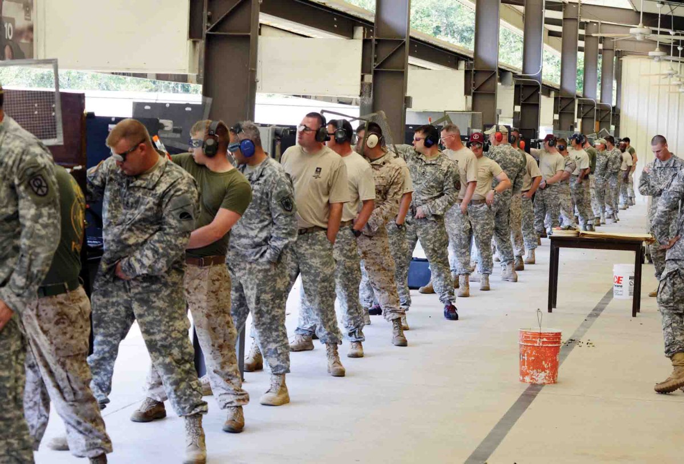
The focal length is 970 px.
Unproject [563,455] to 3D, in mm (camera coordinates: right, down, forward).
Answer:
(1235, 1246, 5402)

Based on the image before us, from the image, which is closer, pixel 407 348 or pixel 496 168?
pixel 407 348

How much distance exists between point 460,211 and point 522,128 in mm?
13740

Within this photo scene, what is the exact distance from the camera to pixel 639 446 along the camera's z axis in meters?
5.64

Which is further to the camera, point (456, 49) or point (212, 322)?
point (456, 49)

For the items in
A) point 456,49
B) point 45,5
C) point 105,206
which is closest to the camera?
point 105,206

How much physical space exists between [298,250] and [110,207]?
89.7 inches

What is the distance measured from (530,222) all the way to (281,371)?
9.99 metres

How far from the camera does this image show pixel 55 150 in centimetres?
532

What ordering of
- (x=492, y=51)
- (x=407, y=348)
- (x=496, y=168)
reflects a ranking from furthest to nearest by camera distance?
(x=492, y=51) → (x=496, y=168) → (x=407, y=348)

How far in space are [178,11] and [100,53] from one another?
97cm

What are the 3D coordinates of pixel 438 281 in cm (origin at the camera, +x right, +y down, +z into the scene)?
(100, 51, 1006)

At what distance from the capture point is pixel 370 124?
28.8 ft

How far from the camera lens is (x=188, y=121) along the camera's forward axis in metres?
7.42

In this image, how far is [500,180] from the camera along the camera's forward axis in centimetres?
1246

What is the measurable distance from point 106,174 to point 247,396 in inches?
63.4

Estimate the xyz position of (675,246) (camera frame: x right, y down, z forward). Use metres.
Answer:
(2.29, 0.10, 6.66)

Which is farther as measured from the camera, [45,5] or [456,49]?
[456,49]

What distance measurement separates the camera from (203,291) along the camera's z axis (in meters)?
5.34

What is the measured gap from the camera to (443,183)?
9891mm

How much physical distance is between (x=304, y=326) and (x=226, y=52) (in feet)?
14.5

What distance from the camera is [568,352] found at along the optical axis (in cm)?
852

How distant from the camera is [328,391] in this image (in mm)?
6793
